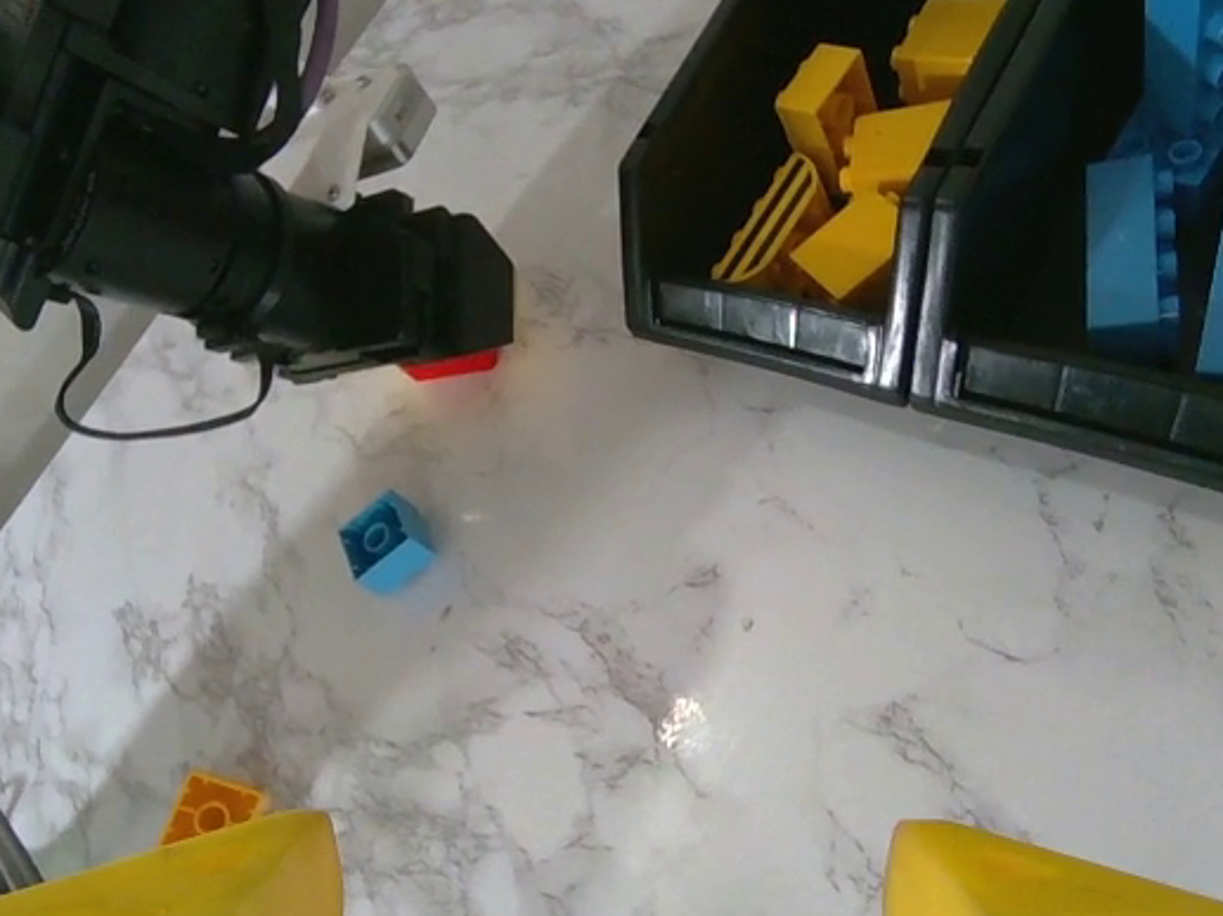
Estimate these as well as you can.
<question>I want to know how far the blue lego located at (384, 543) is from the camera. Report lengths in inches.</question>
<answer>The distance between the lens and the blue lego located at (384, 543) is 15.6 inches.</answer>
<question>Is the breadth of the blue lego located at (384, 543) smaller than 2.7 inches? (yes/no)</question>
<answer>yes</answer>
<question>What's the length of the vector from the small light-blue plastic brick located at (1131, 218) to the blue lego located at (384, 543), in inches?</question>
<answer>The straight-line distance between the small light-blue plastic brick located at (1131, 218) and the blue lego located at (384, 543) is 11.8 inches.</answer>
